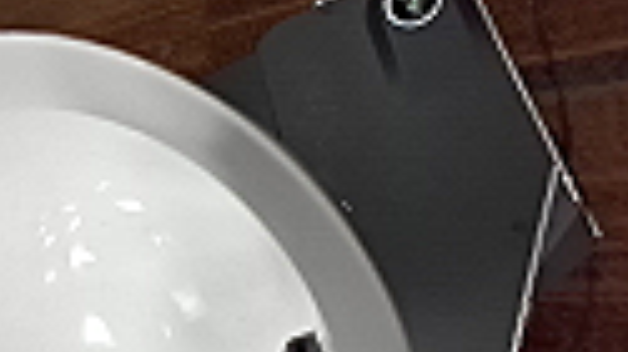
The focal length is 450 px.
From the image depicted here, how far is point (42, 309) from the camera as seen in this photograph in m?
0.147

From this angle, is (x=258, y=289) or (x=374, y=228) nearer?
(x=258, y=289)

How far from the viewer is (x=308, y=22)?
0.499 metres

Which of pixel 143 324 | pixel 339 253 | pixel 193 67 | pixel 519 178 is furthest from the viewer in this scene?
pixel 193 67

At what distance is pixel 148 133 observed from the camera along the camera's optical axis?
5.12 inches

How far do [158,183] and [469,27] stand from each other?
37.2 cm

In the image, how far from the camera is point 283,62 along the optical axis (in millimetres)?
503

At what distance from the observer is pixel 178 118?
0.391 ft

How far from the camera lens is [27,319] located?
0.147 metres

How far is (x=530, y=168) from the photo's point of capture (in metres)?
0.391

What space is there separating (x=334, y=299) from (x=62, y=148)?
9.5 cm

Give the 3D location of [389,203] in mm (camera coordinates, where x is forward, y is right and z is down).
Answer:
(430, 69, 25)

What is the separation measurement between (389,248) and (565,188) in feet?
0.485

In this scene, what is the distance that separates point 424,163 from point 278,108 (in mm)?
167

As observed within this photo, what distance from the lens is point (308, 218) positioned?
0.397 feet

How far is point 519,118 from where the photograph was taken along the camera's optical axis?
0.402m

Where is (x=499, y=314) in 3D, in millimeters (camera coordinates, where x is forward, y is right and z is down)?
(377, 144, 108)

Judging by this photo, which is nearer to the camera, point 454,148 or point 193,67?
point 454,148

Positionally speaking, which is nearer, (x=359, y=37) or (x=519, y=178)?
(x=519, y=178)

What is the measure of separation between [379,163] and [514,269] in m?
0.142

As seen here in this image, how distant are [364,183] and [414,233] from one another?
0.215 feet

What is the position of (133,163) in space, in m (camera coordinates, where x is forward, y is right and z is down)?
(0.139, -0.057, -0.004)

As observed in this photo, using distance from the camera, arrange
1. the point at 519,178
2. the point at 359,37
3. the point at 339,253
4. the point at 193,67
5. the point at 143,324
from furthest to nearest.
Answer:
1. the point at 193,67
2. the point at 359,37
3. the point at 519,178
4. the point at 143,324
5. the point at 339,253
